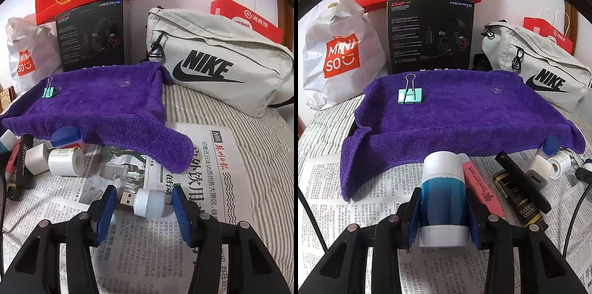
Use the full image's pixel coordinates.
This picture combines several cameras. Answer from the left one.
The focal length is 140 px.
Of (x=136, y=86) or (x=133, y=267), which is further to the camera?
(x=136, y=86)

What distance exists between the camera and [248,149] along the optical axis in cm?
16.2

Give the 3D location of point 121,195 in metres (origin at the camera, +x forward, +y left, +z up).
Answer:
(0.120, 0.024, -0.044)

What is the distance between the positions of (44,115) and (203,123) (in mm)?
226

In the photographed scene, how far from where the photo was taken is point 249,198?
111 millimetres

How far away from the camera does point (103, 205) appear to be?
3.31 inches

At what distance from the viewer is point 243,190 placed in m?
0.117

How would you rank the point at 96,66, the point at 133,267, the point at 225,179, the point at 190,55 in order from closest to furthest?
1. the point at 133,267
2. the point at 225,179
3. the point at 190,55
4. the point at 96,66

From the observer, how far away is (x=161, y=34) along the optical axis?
0.716 feet

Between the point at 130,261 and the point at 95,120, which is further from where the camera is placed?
the point at 95,120

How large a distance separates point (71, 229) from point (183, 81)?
297 mm

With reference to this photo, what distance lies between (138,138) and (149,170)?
3.4 cm

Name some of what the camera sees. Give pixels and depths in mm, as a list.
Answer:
- small white USB plug (146,202): 99 mm

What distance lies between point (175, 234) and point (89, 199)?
0.083 metres

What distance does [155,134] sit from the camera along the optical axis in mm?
131

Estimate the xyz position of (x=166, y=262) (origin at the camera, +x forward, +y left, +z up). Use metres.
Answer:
(0.076, -0.015, -0.084)

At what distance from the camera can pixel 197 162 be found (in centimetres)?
14.3

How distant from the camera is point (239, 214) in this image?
0.101 m
